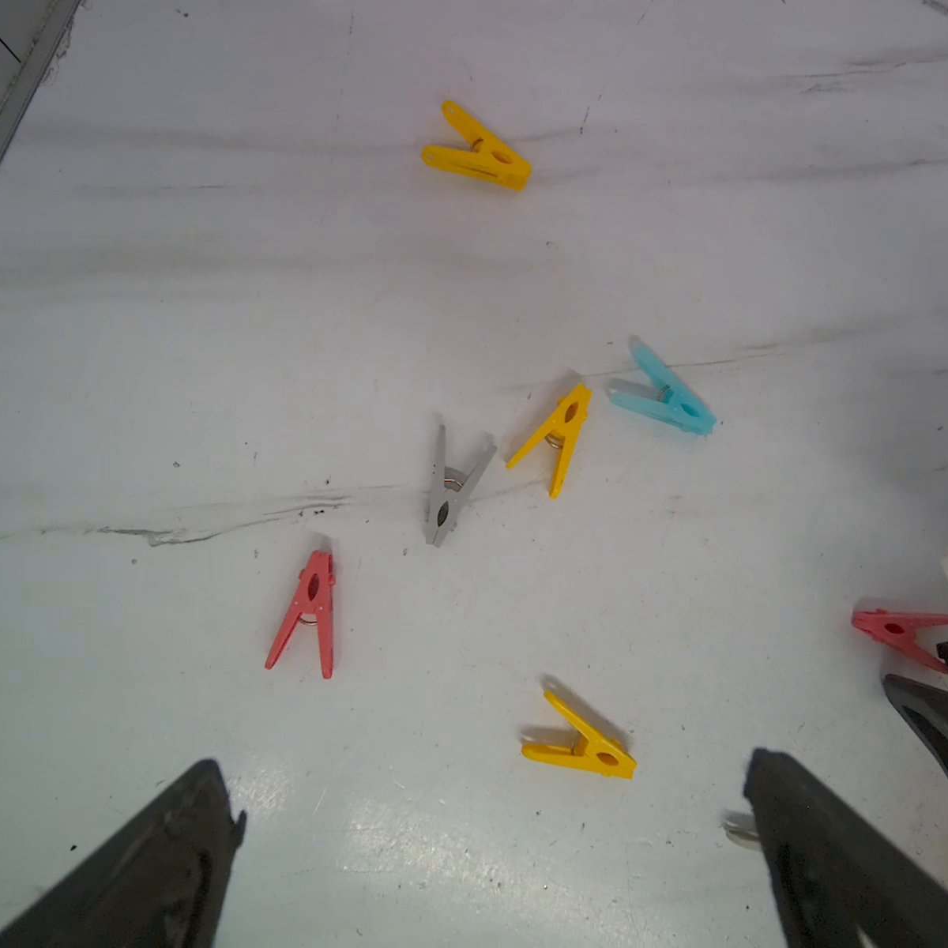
Operator: hand lined up w/ the grey clothespin at (453,485) to within 2 cm?
Robot: no
Operator: If the hand keeps moving straight where it points, how far until the fingertips are level with the red clothespin at (311,600)?
Robot: Approximately 13.7 cm.
Operator: Tell me which way, left or right, the TCP should go for the red clothespin at (311,600).
Robot: The red clothespin at (311,600)? left.
Operator: If we only count the gripper's forward direction, how far is the grey clothespin at (453,485) from the fingertips?
Robot: The grey clothespin at (453,485) is 17.5 cm ahead.
